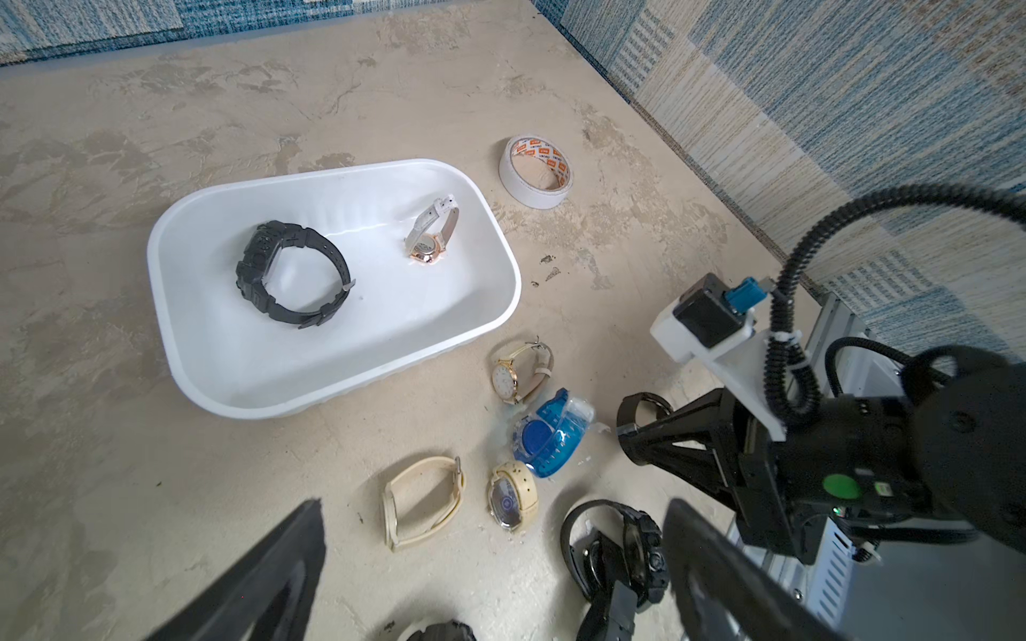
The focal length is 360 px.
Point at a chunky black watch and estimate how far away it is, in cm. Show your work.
Location: (276, 234)
Opposite edges: (270, 317), (318, 233)
Size in pixels = √((318 - 270)² + (317 - 233)²) = 97 px
Real size ≈ 7.5 cm
Distance from the camera = focal length · real size / size in pixels = 360 · 7.5 / 97 = 27.8 cm
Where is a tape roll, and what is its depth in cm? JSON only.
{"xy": [525, 145], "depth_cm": 44.5}
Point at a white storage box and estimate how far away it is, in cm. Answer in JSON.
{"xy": [254, 368], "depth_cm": 27.0}
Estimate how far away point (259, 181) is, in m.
0.263
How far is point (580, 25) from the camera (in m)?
0.619
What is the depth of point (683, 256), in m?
0.480
